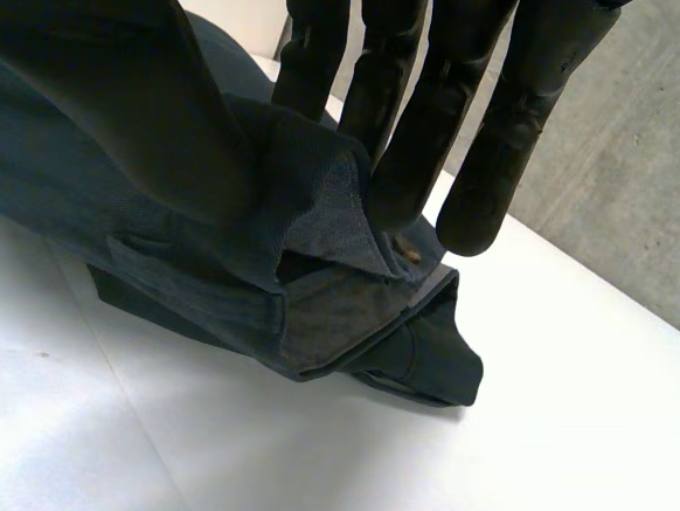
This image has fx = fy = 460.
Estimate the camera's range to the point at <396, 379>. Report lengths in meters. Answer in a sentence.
The camera is separated from the point at <396, 379> by 0.222 meters.
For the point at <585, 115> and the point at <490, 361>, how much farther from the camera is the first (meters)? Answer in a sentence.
Taking the point at <490, 361> as the reference, the point at <585, 115> is farther away by 0.253 meters.
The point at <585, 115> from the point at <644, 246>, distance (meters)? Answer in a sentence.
The direct distance between the point at <585, 115> and the point at <644, 246> works out to 0.165 meters.
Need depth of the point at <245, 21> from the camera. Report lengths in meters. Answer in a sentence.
The estimated depth of the point at <245, 21> from the camera is 0.766 meters.
